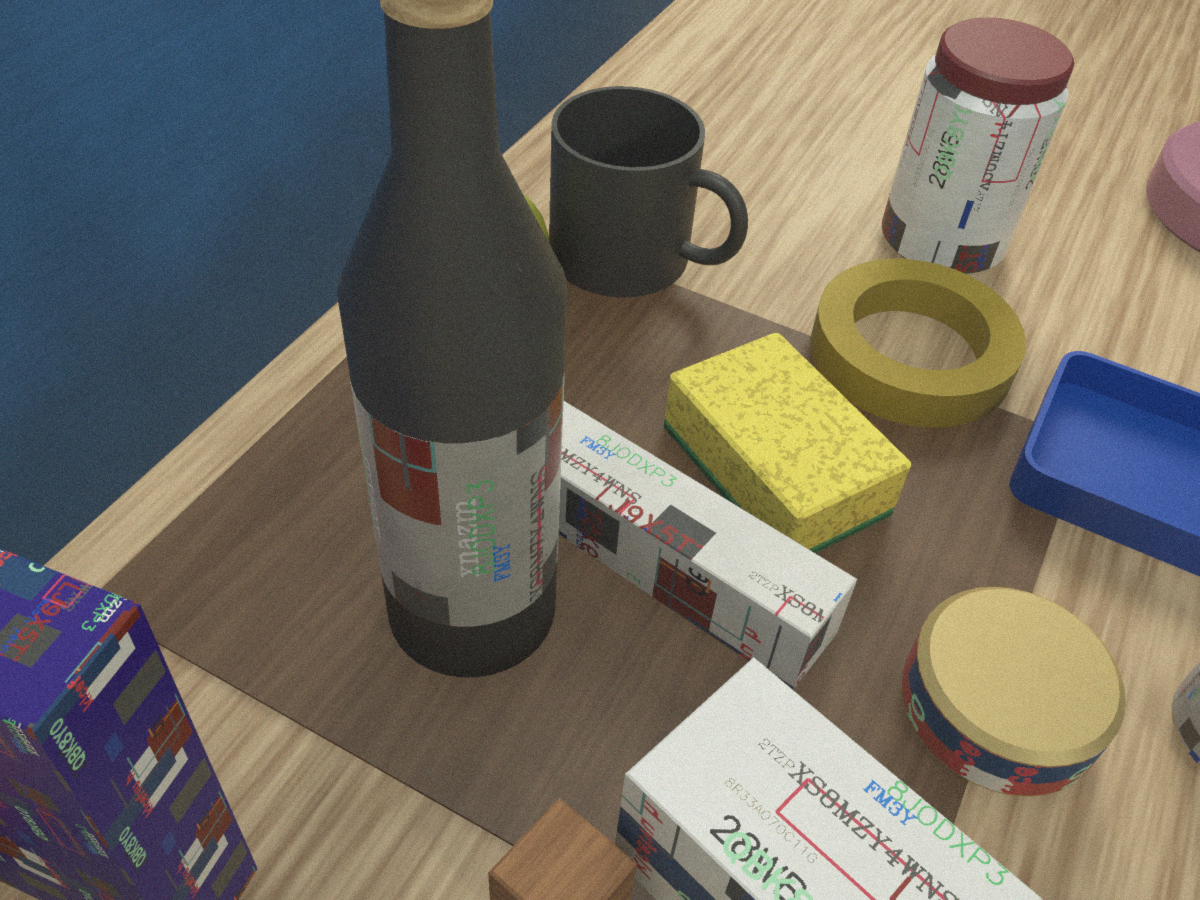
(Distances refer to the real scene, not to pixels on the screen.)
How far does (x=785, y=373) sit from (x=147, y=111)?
0.522 metres

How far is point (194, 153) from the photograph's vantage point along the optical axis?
85.9 centimetres

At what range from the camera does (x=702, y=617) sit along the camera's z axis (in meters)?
0.499

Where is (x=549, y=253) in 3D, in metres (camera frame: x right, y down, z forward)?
(-0.016, -0.064, 0.363)

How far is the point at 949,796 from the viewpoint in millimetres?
458

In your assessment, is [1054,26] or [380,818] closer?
[380,818]

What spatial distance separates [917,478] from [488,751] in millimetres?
263

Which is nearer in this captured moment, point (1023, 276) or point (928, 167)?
point (928, 167)

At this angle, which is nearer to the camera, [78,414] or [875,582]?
[875,582]

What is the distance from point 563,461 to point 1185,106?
0.630m

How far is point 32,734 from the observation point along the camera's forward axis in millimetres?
269

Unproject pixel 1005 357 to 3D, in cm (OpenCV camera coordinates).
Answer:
(22.0, -5.0, 60.5)

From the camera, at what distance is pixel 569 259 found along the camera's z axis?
0.655 m

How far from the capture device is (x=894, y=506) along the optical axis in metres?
0.551

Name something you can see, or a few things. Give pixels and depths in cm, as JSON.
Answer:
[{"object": "can", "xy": [1012, 691], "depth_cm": 45.2}]

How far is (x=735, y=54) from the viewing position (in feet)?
2.842

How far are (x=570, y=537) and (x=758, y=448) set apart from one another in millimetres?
99

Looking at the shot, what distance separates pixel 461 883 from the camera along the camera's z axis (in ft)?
1.397
